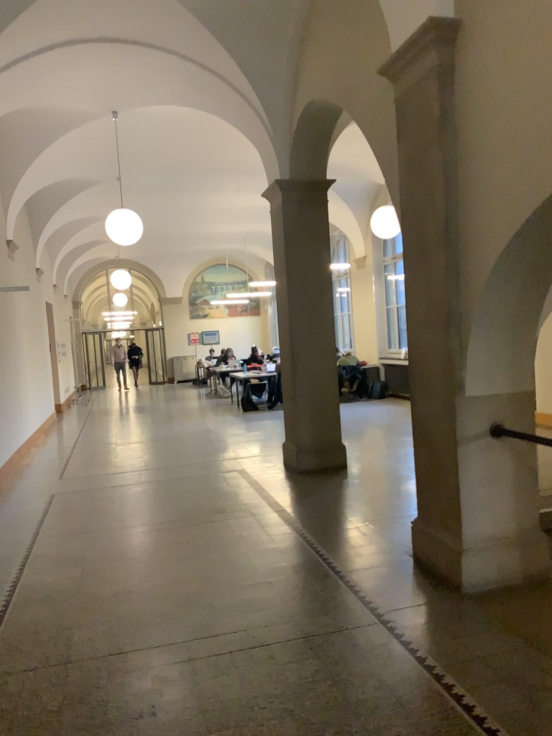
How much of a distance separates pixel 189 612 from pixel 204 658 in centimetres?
52

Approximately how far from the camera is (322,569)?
4.04 meters

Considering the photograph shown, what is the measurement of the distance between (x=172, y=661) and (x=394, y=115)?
3560 millimetres

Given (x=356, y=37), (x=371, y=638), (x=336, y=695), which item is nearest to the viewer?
(x=336, y=695)

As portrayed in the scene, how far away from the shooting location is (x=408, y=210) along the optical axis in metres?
3.92

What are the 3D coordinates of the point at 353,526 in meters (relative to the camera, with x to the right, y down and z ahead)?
(0.62, 1.31, 4.82)

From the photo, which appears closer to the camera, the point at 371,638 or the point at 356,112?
the point at 371,638

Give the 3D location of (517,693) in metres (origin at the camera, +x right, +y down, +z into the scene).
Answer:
(1.03, 1.41, 2.58)

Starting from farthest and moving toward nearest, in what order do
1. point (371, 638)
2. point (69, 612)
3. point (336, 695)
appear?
point (69, 612) → point (371, 638) → point (336, 695)

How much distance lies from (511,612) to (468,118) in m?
2.72

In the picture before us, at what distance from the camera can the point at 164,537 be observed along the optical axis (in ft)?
15.8

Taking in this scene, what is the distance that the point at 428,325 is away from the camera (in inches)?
152

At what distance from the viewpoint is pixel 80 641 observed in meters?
3.25

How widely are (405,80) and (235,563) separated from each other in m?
3.33

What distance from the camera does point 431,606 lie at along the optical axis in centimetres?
342

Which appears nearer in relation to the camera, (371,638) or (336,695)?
(336,695)

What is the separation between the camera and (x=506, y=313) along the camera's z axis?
3488mm

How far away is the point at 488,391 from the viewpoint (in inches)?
143

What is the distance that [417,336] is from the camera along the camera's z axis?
4.05 meters

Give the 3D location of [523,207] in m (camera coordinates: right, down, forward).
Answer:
(1.23, -0.75, 3.01)

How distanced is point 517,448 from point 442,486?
50cm

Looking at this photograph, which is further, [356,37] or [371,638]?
[356,37]

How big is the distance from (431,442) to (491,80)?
6.96 ft
